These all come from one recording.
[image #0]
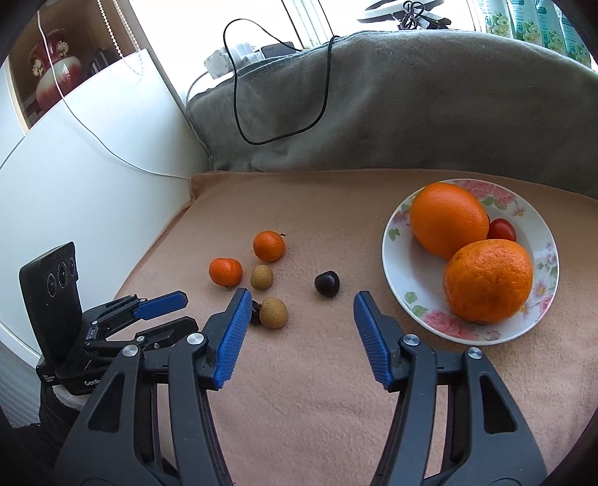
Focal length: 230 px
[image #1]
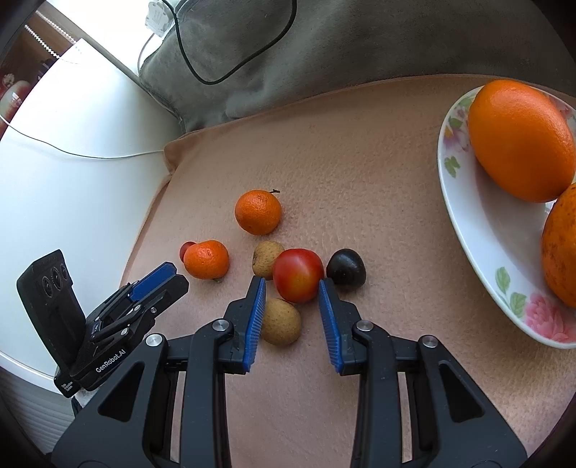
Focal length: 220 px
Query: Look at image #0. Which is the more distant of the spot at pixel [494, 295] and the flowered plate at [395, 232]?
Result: the flowered plate at [395, 232]
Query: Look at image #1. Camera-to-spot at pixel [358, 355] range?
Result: 0.064 meters
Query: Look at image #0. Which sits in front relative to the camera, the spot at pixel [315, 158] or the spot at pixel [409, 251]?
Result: the spot at pixel [409, 251]
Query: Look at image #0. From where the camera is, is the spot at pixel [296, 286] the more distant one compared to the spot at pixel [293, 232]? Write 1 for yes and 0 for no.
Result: 0
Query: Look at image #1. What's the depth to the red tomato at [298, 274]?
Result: 0.120 meters
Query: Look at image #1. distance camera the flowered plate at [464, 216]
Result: 0.081 meters
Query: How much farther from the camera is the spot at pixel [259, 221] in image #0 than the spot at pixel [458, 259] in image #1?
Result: 0.239 meters
